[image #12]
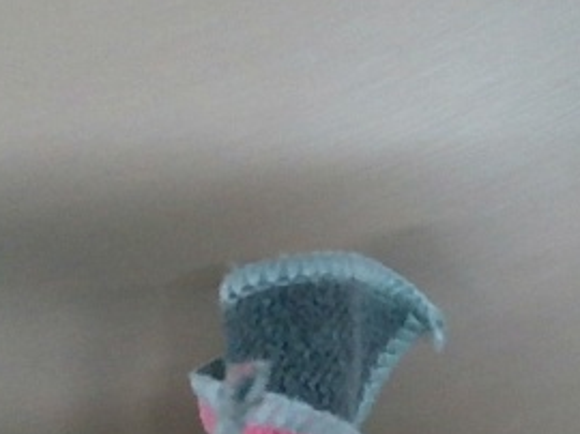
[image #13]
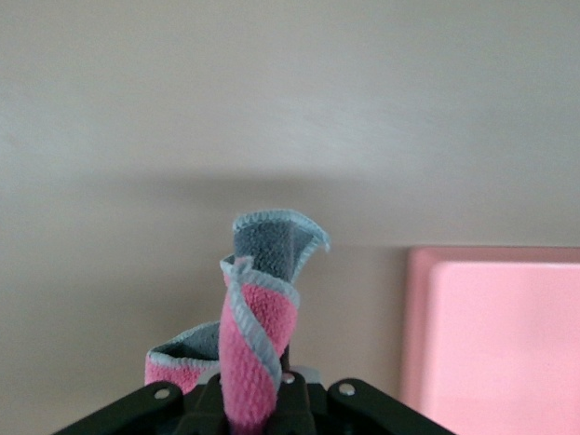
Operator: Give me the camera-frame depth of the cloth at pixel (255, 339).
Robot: Somewhere near 107 millimeters.
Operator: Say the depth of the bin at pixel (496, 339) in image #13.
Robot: That's 419 millimeters.
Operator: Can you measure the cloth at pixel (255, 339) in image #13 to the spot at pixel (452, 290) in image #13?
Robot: Straight line: 369 millimeters.
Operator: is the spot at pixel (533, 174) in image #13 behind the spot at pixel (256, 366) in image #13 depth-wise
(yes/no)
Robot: yes
